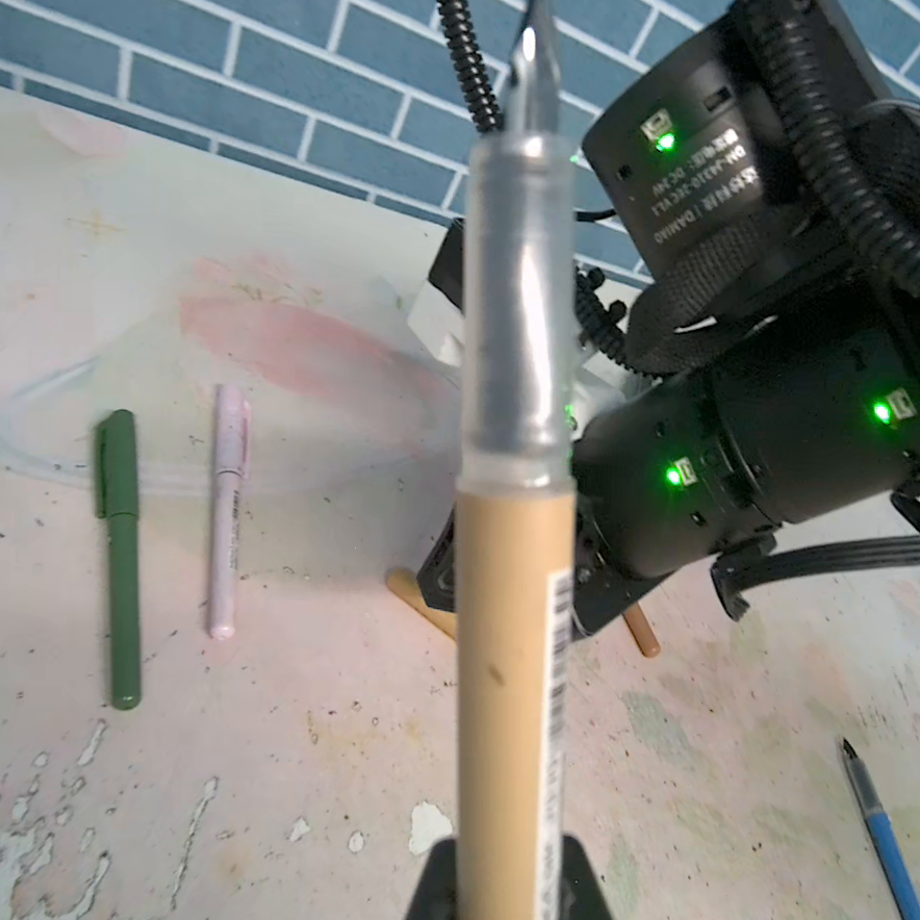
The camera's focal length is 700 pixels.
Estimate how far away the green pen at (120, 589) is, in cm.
31.9
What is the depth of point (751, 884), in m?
0.355
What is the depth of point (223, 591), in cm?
31.1
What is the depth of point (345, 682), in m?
0.321
